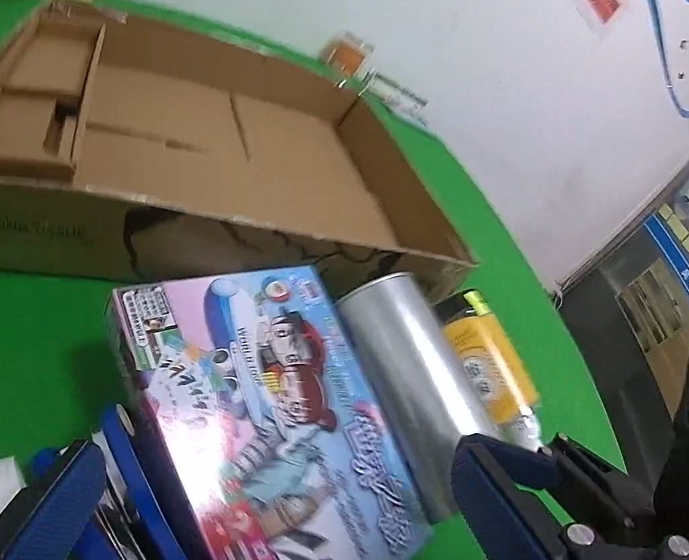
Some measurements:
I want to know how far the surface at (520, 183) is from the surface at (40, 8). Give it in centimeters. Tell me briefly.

The surface at (520, 183) and the surface at (40, 8) are 153.4 centimeters apart.

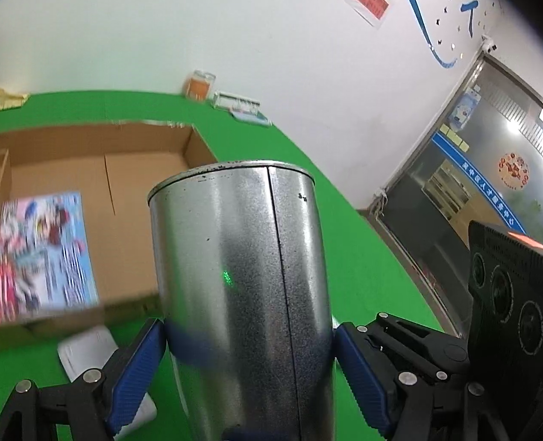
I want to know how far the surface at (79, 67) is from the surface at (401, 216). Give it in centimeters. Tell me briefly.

The surface at (79, 67) and the surface at (401, 216) are 247.9 centimeters apart.

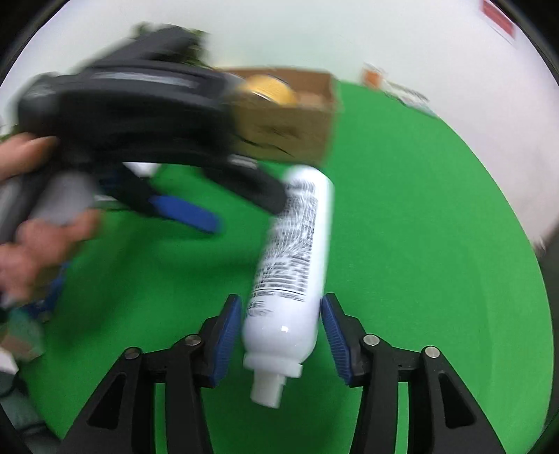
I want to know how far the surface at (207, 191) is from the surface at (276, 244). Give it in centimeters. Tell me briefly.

The surface at (207, 191) and the surface at (276, 244) are 14.6 centimeters apart.

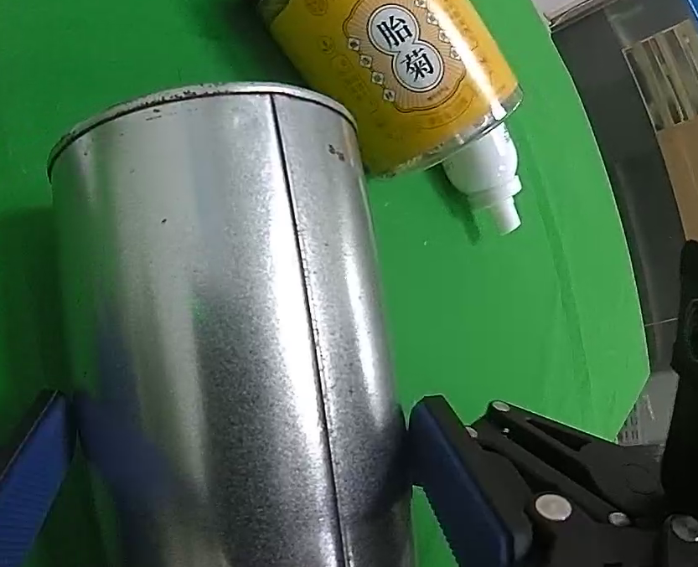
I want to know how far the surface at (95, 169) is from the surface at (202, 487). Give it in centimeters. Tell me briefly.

The surface at (95, 169) and the surface at (202, 487) are 6.7 centimeters apart.

